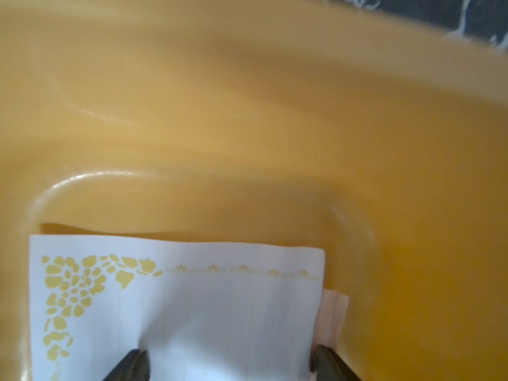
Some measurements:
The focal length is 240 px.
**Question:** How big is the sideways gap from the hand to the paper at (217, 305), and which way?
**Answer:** 0.6cm to the left

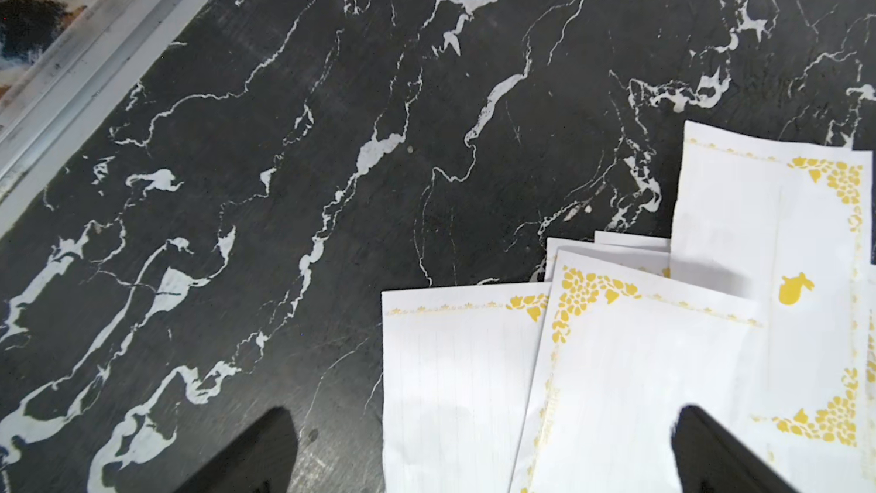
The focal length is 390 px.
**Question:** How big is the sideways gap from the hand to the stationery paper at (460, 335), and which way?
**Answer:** 1.2cm to the left

